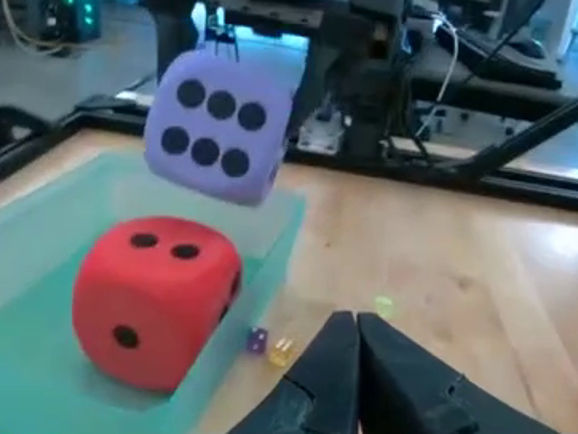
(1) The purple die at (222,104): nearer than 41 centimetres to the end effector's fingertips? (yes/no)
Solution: yes
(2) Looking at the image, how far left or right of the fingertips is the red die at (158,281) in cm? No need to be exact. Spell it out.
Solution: nine centimetres to the left
